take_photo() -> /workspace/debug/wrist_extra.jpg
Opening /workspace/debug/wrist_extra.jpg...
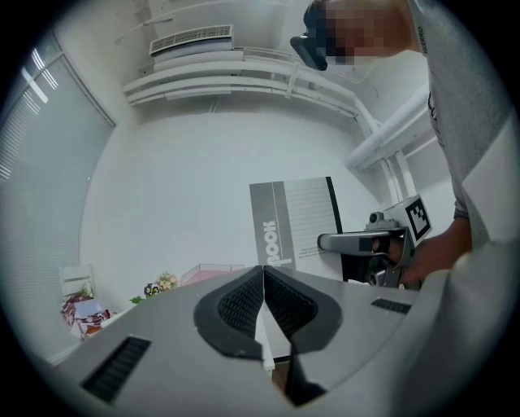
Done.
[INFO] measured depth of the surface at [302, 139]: 1.247 m.
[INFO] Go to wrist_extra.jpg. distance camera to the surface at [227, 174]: 1.024 m.
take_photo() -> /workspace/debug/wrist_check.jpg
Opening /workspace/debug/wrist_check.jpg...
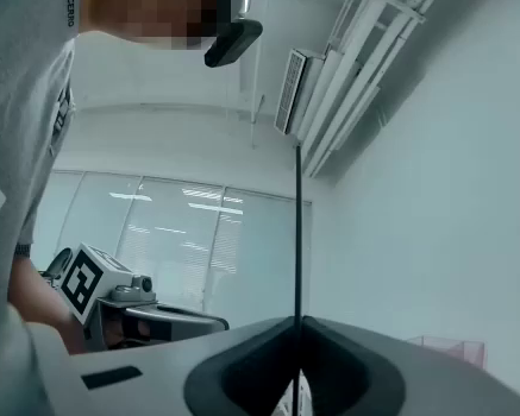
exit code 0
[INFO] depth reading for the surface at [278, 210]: 2.108 m.
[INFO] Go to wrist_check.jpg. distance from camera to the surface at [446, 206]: 0.617 m.
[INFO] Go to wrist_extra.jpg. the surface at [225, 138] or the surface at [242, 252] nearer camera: The surface at [242, 252].
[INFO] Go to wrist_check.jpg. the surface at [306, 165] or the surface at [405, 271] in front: The surface at [405, 271].
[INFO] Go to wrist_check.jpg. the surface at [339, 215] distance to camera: 1.921 m.
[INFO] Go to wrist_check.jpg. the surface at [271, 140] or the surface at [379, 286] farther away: The surface at [271, 140].
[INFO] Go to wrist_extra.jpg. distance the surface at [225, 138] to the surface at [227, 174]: 0.427 m.
